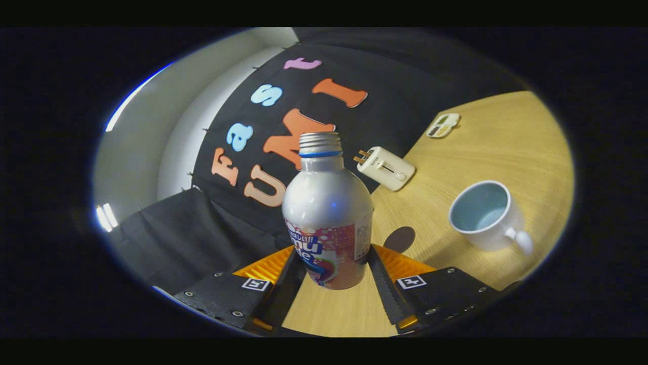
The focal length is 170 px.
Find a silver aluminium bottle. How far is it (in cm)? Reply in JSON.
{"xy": [326, 203], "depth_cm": 9.8}
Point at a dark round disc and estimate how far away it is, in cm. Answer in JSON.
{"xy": [401, 238], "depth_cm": 34.0}
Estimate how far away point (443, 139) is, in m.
0.420
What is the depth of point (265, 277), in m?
0.086
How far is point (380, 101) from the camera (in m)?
0.714
